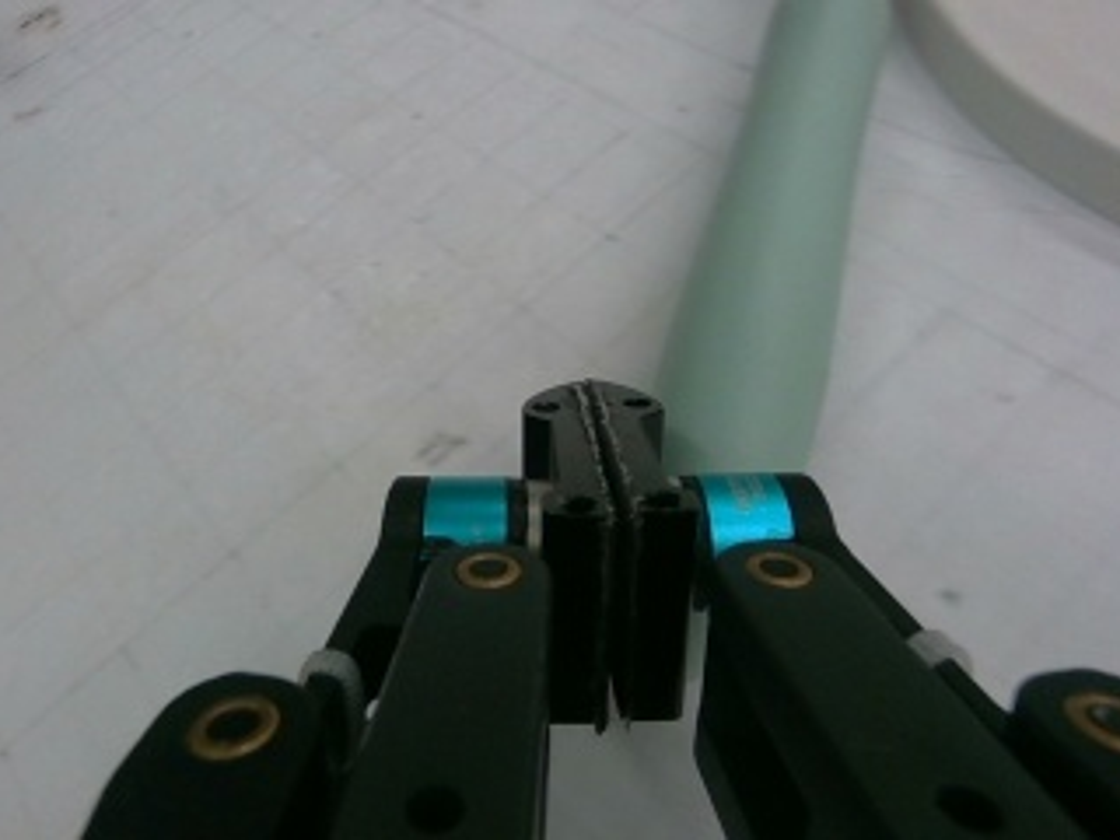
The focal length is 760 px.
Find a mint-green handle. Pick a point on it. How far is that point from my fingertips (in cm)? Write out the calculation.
Where the fingertips would meet: pixel (567, 463), depth ≈ 11.2 cm
Mint-green handle: pixel (740, 379), depth ≈ 9.8 cm
Ahead = object depth − fingertip depth = 9.8 − 11.2 = -1.4 cm
Right of the fingertips ≈ 2.1 cm
Down from the fingertips ≈ -1.2 cm
Total distance = √(ahead² + right² + down²) = √((-1.4)² + 2.1² + (-1.2)²) = 2.8 cm
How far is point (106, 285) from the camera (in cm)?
18.1
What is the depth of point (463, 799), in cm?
4.5
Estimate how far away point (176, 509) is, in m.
0.143
